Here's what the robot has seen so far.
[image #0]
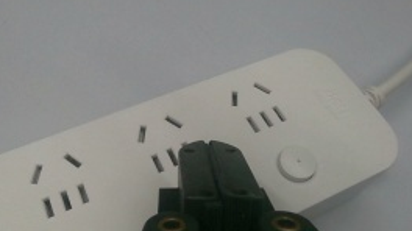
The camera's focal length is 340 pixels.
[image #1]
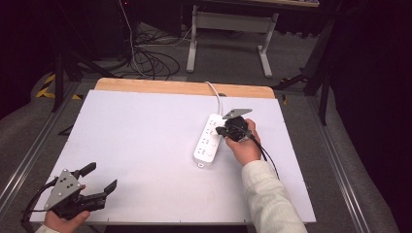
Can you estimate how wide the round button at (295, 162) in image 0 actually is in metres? about 0.015 metres
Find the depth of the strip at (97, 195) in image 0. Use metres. about 0.122 metres
